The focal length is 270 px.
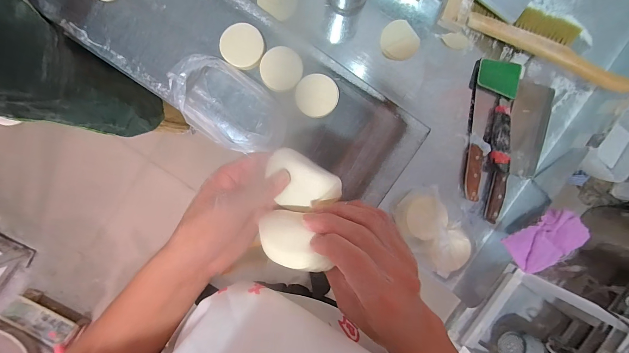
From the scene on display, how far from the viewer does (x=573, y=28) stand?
0.532 m

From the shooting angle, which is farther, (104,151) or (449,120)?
(104,151)

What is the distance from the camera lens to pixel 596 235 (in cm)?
159.7

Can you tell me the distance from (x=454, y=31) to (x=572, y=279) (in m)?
1.729

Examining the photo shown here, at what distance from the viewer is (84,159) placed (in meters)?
1.426

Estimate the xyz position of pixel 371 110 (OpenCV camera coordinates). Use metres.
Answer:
(0.123, -0.142, 0.591)

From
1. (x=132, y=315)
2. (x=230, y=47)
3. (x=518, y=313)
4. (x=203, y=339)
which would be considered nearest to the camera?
(x=203, y=339)

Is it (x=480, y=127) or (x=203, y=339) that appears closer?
(x=203, y=339)

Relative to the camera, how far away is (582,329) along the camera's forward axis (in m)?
1.477

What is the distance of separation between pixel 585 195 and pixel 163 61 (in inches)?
83.89

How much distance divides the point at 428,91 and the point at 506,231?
14.81 inches

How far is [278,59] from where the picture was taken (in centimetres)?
56.5

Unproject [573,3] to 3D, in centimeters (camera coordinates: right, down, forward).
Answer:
(57.1, -38.1, 60.2)

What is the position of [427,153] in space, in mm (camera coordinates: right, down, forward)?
(256, -52, 617)

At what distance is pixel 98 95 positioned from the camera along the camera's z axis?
0.701 meters

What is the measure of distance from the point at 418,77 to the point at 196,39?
1.600ft

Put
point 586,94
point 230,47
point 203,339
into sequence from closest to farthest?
point 203,339
point 230,47
point 586,94

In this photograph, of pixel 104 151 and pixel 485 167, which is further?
pixel 104 151

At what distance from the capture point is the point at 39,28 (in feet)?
1.806

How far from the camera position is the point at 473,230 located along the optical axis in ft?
2.116

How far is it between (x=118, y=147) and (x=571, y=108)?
1762 mm

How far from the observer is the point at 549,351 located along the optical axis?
121.8cm

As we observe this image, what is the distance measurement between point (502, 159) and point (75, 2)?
38.02 inches
